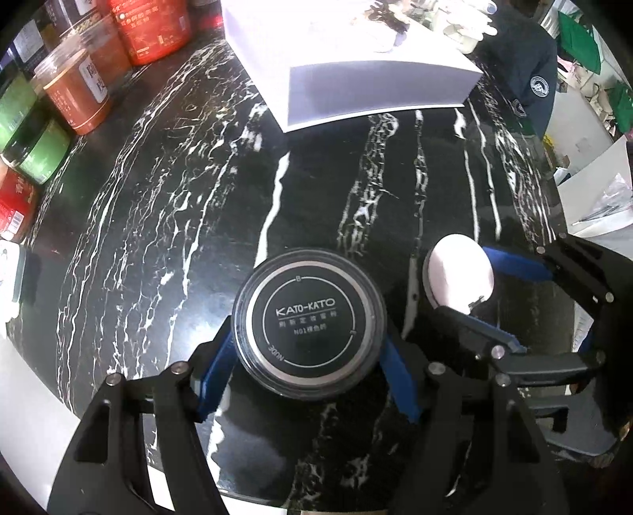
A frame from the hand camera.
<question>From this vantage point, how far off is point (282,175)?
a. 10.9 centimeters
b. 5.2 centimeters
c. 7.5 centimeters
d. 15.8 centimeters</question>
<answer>d</answer>
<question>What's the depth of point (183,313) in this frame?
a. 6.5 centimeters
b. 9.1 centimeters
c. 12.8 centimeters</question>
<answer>c</answer>
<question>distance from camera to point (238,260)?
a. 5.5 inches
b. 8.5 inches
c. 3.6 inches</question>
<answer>a</answer>
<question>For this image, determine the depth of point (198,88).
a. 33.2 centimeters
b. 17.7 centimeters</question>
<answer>b</answer>
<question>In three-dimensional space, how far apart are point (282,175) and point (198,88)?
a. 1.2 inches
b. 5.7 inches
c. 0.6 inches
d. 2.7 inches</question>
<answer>b</answer>
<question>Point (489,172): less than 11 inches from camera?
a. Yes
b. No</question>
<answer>a</answer>
